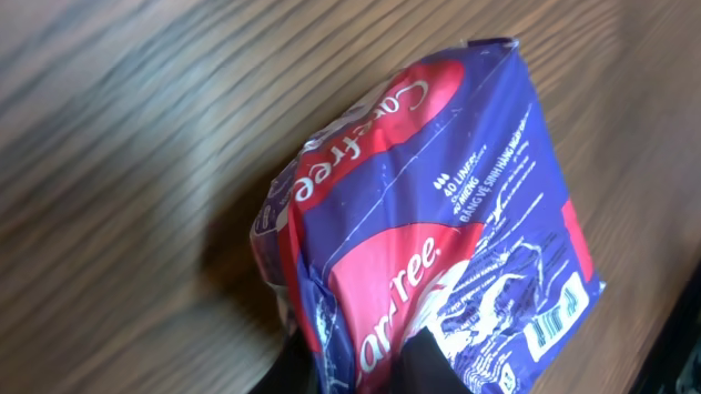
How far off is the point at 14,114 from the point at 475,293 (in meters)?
0.15

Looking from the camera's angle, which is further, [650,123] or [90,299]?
[650,123]

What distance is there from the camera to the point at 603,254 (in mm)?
297

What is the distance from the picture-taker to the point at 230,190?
147 millimetres

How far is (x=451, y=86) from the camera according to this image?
97 millimetres

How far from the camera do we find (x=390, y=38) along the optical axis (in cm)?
17.9

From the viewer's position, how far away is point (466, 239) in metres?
0.09

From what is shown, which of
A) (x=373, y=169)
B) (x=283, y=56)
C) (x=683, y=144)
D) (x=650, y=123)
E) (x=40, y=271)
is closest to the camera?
(x=373, y=169)

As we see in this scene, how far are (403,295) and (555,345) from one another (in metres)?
0.09

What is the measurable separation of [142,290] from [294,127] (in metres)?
0.09

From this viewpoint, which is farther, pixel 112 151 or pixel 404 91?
pixel 112 151

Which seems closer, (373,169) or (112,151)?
(373,169)

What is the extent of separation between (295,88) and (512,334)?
0.416 ft

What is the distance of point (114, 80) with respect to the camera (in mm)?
125

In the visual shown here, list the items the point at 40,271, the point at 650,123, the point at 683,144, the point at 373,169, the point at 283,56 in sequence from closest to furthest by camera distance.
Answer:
the point at 373,169 < the point at 40,271 < the point at 283,56 < the point at 650,123 < the point at 683,144

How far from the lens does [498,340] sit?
11.3 centimetres

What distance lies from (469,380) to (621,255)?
0.942ft

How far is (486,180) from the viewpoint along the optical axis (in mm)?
96

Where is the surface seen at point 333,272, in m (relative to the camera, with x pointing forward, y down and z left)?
(0.072, 0.015, 0.003)

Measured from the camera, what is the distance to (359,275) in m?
0.07

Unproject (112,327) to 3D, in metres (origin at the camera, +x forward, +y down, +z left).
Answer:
(0.131, 0.048, 0.087)

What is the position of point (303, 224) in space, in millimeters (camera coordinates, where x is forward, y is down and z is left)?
(78, 6, 10)
